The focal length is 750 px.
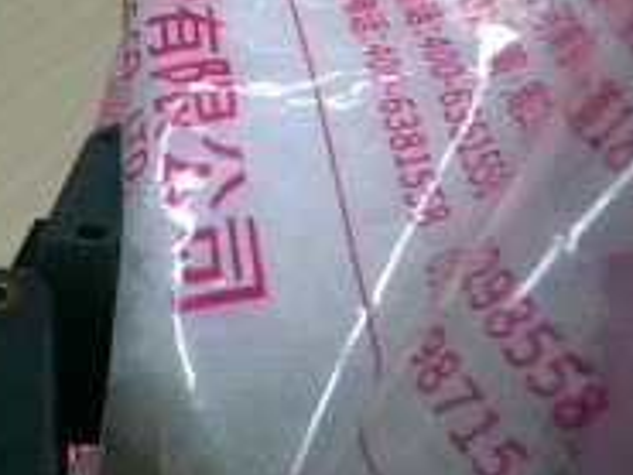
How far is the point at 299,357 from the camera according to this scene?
79mm

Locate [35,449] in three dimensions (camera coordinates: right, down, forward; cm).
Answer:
(-2.0, 1.5, 5.1)

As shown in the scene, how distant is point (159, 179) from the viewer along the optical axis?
8.3 cm

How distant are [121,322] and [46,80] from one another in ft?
0.824

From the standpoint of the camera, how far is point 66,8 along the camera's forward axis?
1.065ft

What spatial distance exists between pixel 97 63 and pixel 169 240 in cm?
23.6

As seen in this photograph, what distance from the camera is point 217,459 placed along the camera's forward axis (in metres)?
0.075

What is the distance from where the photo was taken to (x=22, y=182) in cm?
26.6

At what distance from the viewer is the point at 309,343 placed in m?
0.080

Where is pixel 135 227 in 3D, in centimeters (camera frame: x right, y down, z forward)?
(-2.0, -0.1, 8.0)

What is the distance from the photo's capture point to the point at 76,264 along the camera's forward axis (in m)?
0.077

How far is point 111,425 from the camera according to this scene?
7.6cm

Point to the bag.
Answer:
[542,199]
